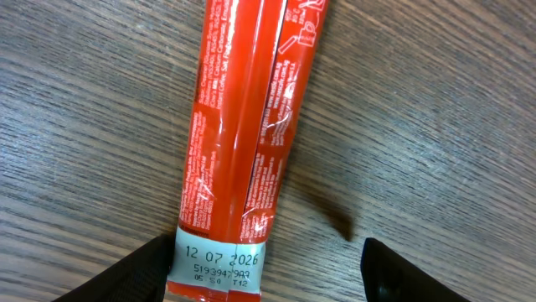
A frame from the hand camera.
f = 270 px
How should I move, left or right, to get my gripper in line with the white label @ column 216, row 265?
Left.
